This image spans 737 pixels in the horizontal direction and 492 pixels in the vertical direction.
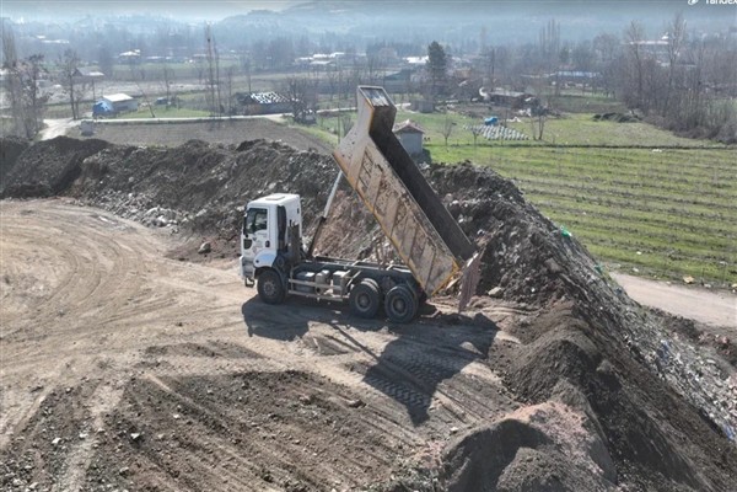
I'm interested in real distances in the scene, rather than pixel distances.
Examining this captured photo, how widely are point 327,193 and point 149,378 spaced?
39.8ft

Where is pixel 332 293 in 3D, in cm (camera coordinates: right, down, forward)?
(-99, 129, 1892)

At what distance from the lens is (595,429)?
13.3 metres

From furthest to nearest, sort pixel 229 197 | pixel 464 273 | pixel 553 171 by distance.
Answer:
pixel 553 171 → pixel 229 197 → pixel 464 273

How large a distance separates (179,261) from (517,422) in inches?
609

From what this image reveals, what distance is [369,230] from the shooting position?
2336 cm

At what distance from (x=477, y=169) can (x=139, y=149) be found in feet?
63.0

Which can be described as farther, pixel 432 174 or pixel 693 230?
pixel 693 230

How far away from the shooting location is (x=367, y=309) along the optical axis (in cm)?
1831

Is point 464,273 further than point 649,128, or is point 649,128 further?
point 649,128

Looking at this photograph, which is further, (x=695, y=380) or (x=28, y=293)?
(x=28, y=293)

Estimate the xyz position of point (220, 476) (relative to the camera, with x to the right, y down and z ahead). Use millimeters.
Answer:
(-2638, 4105, 12383)

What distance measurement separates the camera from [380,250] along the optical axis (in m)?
21.6

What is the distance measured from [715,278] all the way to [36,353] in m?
25.2

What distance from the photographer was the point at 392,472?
12.3 metres

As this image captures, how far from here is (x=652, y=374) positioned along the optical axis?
16906 mm

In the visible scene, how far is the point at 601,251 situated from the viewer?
3175 cm

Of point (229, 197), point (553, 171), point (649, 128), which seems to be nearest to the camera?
point (229, 197)

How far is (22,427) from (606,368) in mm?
12193

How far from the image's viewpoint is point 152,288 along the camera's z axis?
2206 cm

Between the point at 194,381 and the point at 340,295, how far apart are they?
4834 mm

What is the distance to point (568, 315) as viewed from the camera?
1686 cm

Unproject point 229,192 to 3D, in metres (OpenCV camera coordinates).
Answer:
(-5.85, -2.24, 29.14)
